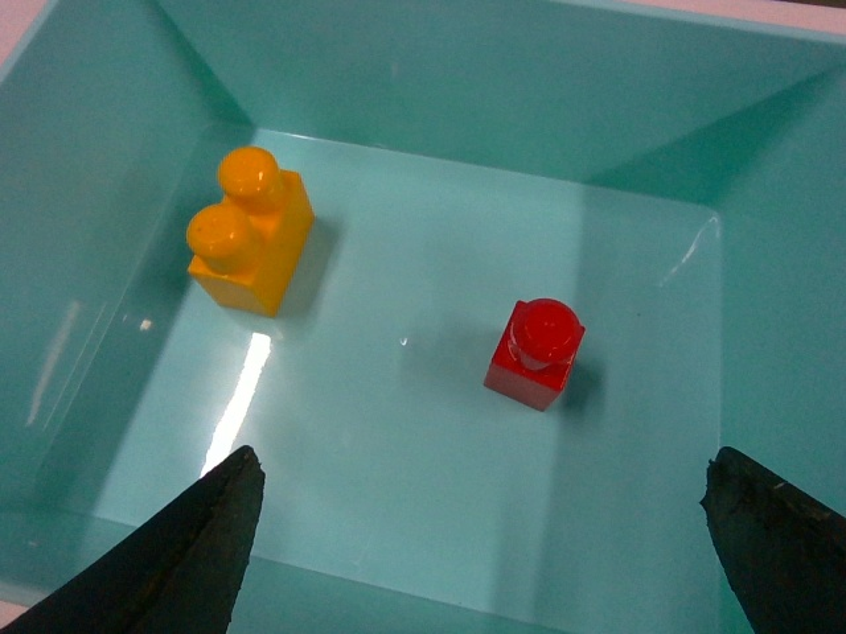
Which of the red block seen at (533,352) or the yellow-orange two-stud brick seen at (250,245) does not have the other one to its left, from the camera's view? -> the yellow-orange two-stud brick
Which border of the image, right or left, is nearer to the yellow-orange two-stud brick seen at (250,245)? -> left
